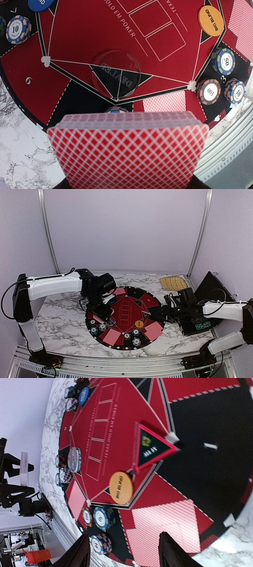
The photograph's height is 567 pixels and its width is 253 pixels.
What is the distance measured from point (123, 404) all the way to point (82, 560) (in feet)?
0.680

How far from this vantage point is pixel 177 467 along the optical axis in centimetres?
14.1

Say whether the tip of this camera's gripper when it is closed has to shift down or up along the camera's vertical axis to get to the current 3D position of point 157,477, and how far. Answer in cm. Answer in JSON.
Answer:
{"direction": "up", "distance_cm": 4.4}

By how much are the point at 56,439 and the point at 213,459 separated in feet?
1.557

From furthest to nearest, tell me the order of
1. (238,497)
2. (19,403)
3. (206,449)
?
(19,403)
(206,449)
(238,497)

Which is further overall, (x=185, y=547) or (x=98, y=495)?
(x=98, y=495)

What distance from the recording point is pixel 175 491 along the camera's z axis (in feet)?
0.467

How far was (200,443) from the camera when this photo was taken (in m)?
0.121

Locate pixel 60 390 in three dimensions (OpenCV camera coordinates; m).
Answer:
(-0.257, -0.334, 0.455)

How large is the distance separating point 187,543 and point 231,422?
0.136 metres

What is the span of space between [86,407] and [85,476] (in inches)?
6.22

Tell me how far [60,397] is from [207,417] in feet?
1.736

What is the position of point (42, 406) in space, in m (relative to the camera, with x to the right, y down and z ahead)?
(-0.462, -0.368, 0.623)

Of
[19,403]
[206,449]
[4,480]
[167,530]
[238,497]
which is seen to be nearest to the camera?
[238,497]

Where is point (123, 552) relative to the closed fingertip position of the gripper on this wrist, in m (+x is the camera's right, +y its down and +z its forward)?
(0.000, 0.084, 0.107)

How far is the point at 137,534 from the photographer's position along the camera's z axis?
0.180 m

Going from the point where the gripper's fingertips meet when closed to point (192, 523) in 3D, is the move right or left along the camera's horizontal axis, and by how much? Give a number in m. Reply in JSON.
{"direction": "right", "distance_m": 0.073}

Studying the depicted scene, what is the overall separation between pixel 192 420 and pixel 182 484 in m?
0.070

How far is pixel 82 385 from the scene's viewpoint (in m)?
0.307

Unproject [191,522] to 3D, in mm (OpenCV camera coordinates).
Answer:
(73, 54, 127)

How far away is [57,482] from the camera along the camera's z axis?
371mm

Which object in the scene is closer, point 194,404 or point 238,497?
point 238,497

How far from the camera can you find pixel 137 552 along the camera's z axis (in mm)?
179

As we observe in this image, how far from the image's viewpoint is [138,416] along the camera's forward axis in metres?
0.178

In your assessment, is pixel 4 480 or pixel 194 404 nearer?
pixel 194 404

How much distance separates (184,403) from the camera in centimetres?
13.0

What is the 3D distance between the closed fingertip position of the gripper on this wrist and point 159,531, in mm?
79
